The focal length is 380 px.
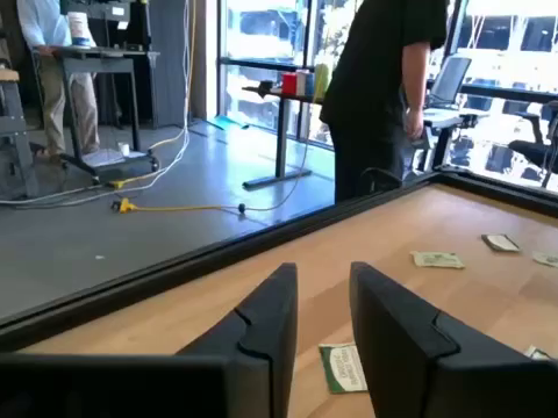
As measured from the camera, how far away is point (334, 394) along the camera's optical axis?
279mm

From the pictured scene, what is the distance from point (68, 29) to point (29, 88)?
1.72 metres

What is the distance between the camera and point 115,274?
177.9 centimetres

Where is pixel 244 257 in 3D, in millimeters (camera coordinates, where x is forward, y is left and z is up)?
(447, 41, -57)

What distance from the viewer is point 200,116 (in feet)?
16.75

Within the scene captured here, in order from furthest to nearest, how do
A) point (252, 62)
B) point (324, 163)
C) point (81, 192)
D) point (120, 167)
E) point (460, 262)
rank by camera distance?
point (252, 62), point (324, 163), point (120, 167), point (81, 192), point (460, 262)

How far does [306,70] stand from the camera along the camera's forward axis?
8.063 feet

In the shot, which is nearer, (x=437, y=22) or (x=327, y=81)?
(x=437, y=22)

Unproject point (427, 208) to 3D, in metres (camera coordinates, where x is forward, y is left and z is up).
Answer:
(0.640, -0.253, 0.001)

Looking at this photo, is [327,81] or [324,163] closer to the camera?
[327,81]

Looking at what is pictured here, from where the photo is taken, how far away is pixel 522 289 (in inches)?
16.88

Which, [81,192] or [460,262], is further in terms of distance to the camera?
[81,192]

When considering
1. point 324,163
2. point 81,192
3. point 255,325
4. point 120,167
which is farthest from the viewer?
point 324,163

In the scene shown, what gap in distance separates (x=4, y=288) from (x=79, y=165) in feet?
4.96

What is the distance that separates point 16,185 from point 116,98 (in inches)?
65.35

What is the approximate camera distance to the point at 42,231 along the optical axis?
7.012 ft

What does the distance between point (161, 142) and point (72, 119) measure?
3.916ft

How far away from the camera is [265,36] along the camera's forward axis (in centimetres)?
436.6

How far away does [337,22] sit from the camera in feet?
12.01

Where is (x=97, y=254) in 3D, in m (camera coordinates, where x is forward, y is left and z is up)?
(1.944, 0.945, -0.239)

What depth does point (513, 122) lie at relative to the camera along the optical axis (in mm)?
2791

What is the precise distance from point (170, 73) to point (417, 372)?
4.80m

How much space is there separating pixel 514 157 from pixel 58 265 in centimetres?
311.9
